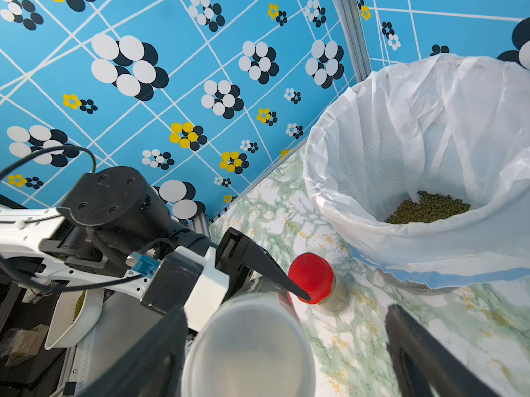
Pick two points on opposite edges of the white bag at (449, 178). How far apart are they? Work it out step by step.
Real size ~ 25.0 cm
Endpoints: (438, 56), (460, 285)
Apparent size = sqrt((460 - 438)**2 + (285 - 56)**2) = 230 px
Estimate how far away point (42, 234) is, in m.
0.25
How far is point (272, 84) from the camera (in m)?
0.67
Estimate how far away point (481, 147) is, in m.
0.29
